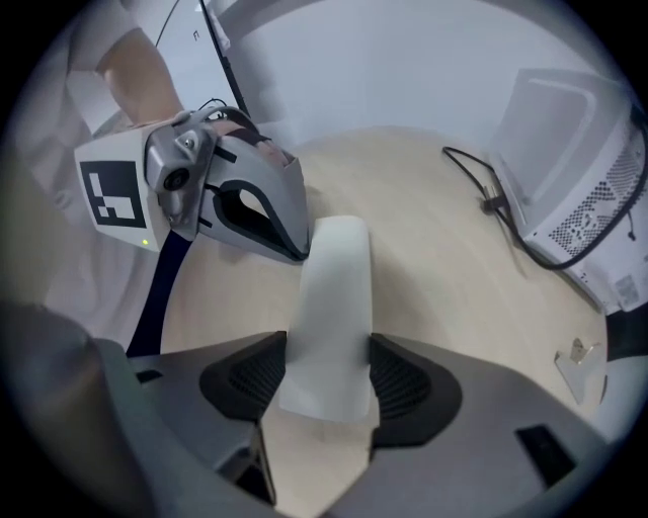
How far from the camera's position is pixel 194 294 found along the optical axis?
16.9cm

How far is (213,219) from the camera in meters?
0.11

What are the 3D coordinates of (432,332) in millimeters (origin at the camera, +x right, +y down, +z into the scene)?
(99, 68, 117)

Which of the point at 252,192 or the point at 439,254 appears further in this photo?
the point at 439,254

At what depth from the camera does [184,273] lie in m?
0.19

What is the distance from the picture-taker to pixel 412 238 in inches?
6.57

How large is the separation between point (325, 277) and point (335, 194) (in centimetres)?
15.1

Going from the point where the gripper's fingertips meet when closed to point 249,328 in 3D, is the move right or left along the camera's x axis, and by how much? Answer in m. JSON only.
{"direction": "left", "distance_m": 0.073}

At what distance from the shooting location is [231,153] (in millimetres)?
76

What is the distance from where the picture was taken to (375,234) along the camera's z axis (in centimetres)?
17.6

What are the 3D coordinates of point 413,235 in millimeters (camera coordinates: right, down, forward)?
(104, -28, 168)

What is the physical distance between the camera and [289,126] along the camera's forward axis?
81.1cm

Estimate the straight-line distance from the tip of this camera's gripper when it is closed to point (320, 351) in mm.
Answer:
16

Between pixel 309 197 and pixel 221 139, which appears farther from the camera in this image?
pixel 309 197

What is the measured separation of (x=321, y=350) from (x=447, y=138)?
59.3cm

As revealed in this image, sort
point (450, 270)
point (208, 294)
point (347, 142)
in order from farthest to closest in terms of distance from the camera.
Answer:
point (347, 142), point (208, 294), point (450, 270)

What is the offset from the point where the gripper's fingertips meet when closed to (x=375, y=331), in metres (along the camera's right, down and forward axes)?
(0.051, 0.012, 0.020)

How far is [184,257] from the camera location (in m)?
0.20

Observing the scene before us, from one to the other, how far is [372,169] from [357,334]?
26.2 cm

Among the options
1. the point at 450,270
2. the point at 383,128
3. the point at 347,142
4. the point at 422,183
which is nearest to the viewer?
the point at 450,270

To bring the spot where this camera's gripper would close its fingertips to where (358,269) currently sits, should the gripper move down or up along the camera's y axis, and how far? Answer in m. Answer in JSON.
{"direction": "up", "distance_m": 0.044}

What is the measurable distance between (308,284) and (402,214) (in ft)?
0.50

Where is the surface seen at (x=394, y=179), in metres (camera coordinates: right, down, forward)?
(0.111, -0.130, 0.223)

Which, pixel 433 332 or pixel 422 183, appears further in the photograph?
pixel 422 183

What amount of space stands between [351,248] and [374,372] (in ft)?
0.30

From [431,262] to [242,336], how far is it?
218mm

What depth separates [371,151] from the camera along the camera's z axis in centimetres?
28.0
